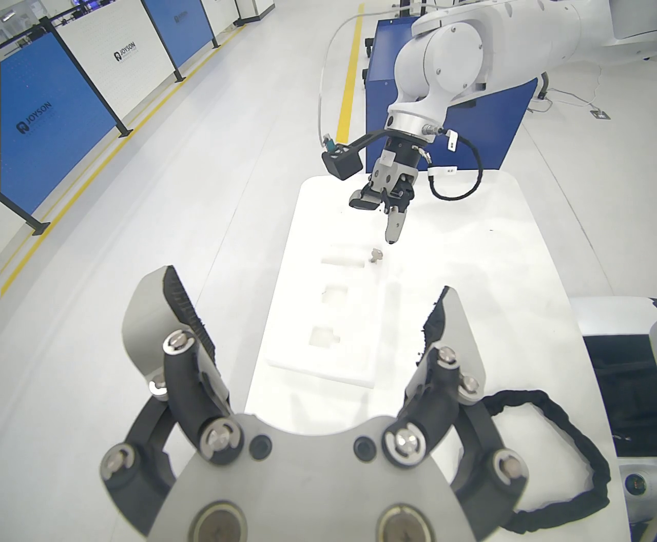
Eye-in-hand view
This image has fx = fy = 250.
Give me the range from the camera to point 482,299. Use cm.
47.8 cm.
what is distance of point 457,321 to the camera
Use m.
0.099 m.
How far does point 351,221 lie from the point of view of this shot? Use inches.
25.4 in.
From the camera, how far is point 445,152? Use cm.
70.7 cm.
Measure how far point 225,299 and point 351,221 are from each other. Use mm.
918 mm.
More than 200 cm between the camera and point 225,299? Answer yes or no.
No.
